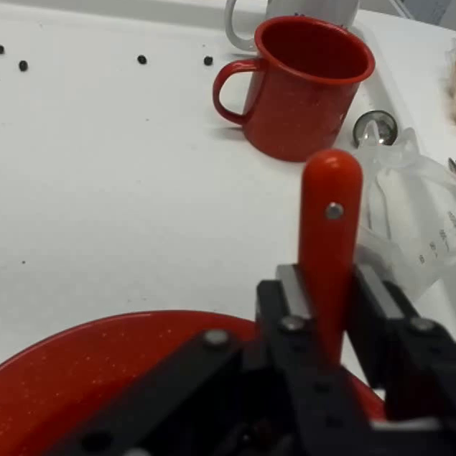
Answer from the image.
> From the point of view of a person staring straight into this camera, is the red mug toward their right or left?
left
> To keep a napkin apart from the red mug, which side of the photo, right or left, should it be placed on?
left
